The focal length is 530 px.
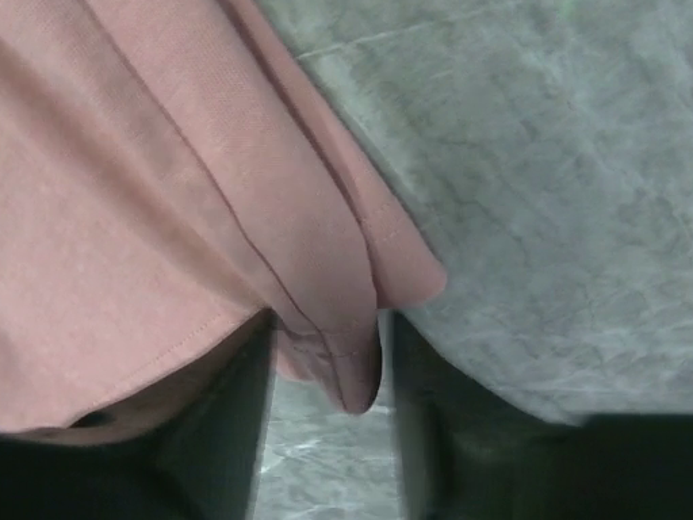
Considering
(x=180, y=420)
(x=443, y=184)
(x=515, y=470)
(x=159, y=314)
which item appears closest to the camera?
(x=515, y=470)

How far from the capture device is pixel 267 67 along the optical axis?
0.109 m

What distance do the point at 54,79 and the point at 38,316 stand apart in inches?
3.22

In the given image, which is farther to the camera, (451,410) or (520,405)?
(520,405)

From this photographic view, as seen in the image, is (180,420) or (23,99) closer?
(180,420)

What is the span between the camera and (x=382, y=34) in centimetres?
10.5

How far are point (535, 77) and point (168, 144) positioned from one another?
0.262 ft

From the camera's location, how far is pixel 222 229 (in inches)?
5.08

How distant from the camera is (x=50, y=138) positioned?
12.2 centimetres

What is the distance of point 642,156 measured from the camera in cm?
11.6

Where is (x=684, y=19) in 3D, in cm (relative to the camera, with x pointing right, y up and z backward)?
(6.3, 4.5, -9.8)

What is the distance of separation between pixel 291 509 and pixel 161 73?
0.634 feet

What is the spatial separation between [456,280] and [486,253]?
0.038ft

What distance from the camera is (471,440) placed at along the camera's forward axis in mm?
63

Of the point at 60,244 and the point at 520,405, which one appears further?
the point at 520,405

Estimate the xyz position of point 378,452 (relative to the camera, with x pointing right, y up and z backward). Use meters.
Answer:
(0.012, -0.072, -0.198)

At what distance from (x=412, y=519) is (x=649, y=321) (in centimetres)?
8.6

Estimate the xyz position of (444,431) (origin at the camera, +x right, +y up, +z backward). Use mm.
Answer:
(13, -23, -72)

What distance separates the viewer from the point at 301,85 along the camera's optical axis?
0.112m

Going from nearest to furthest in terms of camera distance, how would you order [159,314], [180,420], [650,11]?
[180,420] → [650,11] → [159,314]

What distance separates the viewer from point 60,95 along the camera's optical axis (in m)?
0.115

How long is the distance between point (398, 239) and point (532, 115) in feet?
0.136

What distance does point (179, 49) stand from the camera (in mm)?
106
